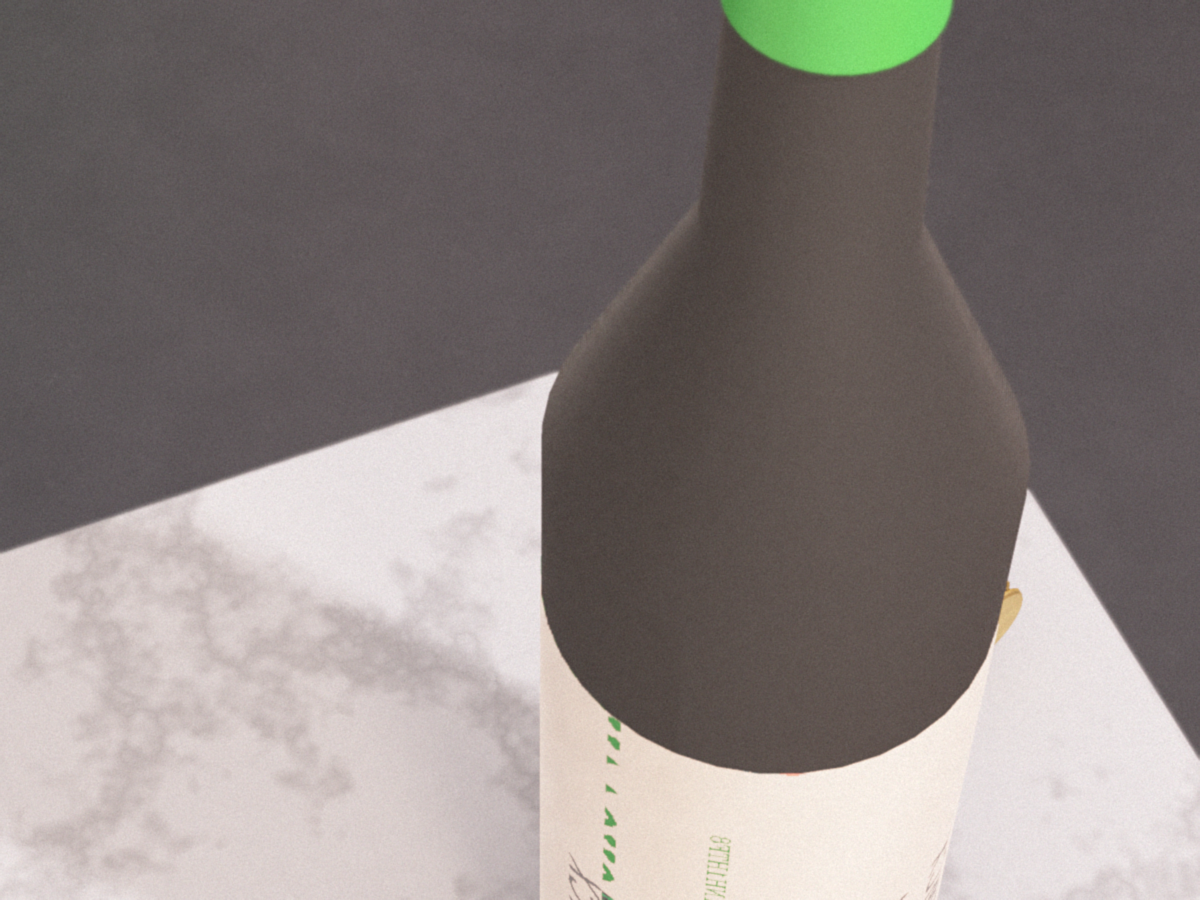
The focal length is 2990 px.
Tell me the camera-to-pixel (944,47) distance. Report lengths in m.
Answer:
1.96
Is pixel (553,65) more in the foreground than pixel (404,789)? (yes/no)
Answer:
No
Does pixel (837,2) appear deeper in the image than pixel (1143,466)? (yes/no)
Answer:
No
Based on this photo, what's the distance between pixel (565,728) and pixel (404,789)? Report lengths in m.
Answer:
0.15
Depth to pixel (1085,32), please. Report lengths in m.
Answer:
1.97
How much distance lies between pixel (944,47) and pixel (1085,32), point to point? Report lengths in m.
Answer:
0.10
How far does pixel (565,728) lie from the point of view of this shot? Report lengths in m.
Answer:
0.50
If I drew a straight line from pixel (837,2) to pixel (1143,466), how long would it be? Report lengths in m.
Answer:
1.43
